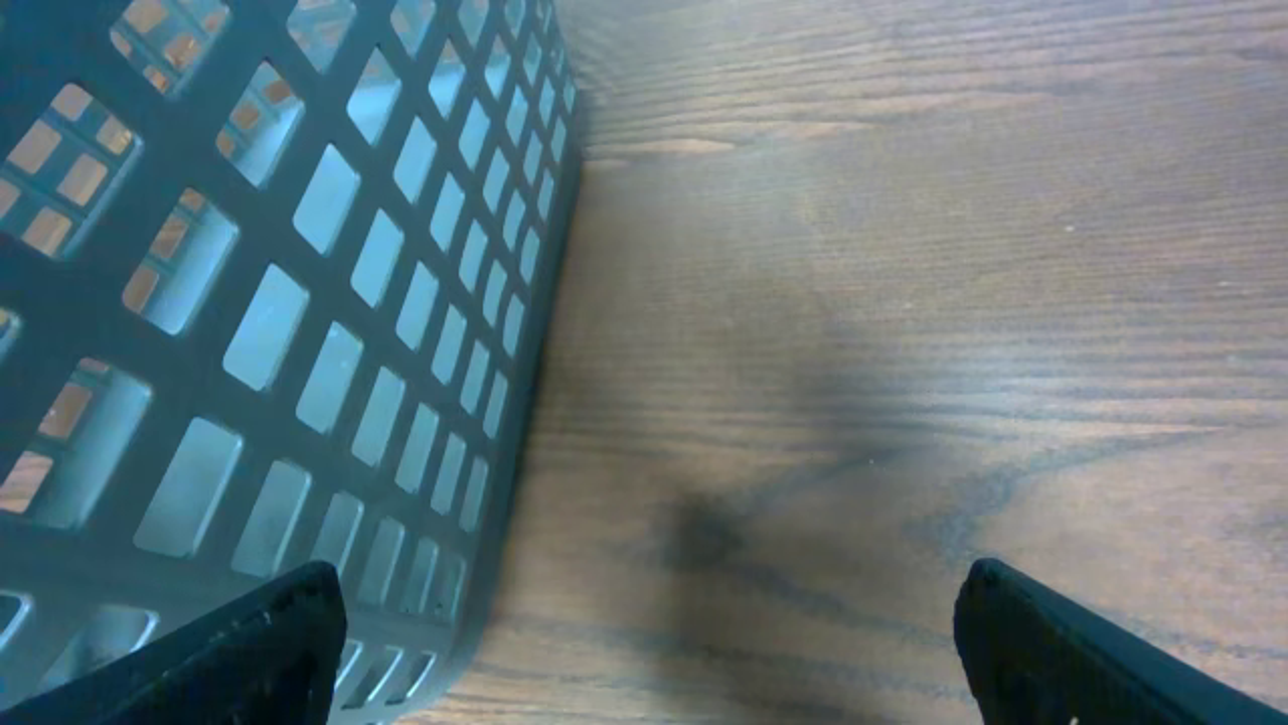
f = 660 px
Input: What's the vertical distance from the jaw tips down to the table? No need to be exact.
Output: ~6 inches
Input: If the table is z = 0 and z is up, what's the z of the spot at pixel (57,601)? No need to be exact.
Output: ~7 inches
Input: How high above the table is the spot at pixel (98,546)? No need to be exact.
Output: ~7 inches
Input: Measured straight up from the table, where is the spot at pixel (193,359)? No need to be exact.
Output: ~7 inches
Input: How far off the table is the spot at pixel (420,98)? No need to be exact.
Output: ~6 inches
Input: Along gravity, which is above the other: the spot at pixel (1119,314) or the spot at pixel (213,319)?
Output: the spot at pixel (213,319)
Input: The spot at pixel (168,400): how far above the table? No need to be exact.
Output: ~7 inches
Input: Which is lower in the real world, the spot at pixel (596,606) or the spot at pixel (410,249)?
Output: the spot at pixel (596,606)
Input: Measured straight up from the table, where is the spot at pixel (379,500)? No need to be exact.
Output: ~4 inches
